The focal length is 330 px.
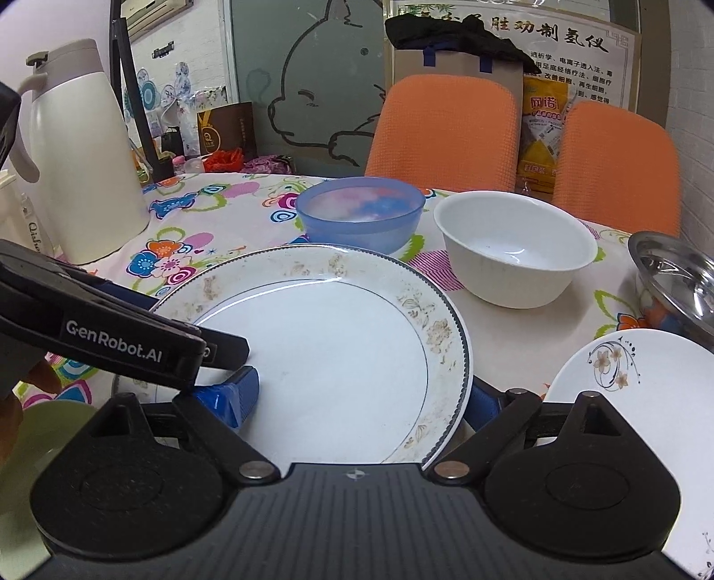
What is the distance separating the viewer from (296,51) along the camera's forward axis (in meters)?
1.182

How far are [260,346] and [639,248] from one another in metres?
0.280

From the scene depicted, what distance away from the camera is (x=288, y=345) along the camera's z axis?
16.6 cm

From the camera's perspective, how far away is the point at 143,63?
1.505 m

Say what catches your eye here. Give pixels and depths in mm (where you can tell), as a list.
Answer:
- white bowl [518,254]
- white thermos jug [76,156]
- steel bowl [678,277]
- small flowered plate [634,402]: 129 mm
- pale green dish [40,437]
- blue bowl [362,214]

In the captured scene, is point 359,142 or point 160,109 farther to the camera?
point 160,109

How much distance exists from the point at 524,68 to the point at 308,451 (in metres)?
1.121

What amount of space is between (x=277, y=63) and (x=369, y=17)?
0.497 meters

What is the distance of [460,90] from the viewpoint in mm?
647

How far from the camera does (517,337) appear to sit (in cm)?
18.3

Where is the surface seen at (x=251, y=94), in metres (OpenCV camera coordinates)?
(-0.533, -0.984, 1.393)

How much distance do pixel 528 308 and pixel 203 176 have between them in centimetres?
52.3

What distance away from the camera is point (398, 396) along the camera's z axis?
0.137 m

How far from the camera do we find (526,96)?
854 mm

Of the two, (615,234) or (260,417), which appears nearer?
(260,417)

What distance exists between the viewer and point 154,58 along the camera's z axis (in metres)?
1.455

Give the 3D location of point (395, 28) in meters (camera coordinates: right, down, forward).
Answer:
(0.123, -0.865, 0.836)

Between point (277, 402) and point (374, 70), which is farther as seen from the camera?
point (374, 70)
